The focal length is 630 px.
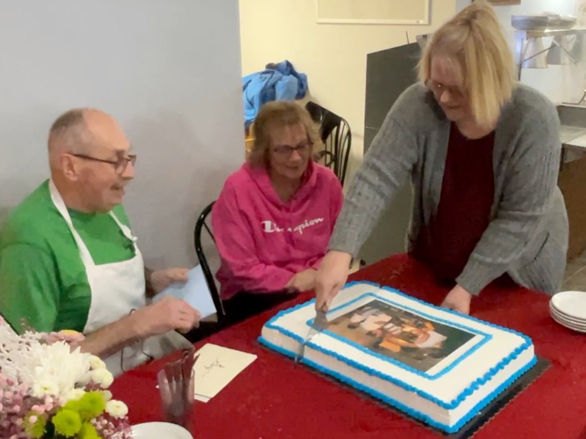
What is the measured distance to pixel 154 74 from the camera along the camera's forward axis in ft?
6.62

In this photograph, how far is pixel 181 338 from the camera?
4.18ft

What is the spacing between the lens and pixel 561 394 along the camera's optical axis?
112cm

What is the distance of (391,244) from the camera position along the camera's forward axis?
10.4 ft

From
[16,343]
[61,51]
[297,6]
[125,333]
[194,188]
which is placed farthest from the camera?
[297,6]

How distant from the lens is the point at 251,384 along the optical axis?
1.16 meters

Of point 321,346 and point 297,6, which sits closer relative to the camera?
point 321,346

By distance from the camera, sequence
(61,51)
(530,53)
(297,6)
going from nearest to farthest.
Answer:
(61,51) < (530,53) < (297,6)

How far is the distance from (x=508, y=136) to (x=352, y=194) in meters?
0.37

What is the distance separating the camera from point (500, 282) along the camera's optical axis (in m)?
1.57

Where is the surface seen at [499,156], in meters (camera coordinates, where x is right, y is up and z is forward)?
(0.47, 0.15, 1.44)

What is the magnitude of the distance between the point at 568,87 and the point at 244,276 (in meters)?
3.07

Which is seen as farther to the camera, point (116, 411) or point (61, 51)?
point (61, 51)

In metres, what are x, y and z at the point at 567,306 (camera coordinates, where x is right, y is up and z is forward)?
(0.60, -0.19, 1.37)

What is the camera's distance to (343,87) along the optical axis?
3866 mm

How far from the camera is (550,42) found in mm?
3234

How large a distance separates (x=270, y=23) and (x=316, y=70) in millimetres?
509

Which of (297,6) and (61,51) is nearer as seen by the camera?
(61,51)

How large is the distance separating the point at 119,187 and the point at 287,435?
765 millimetres

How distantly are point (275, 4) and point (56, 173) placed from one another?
2.99m

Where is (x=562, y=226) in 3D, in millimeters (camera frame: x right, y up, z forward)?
(688, -18, 1604)

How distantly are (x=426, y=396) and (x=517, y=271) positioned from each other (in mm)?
632

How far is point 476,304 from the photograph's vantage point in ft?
4.83
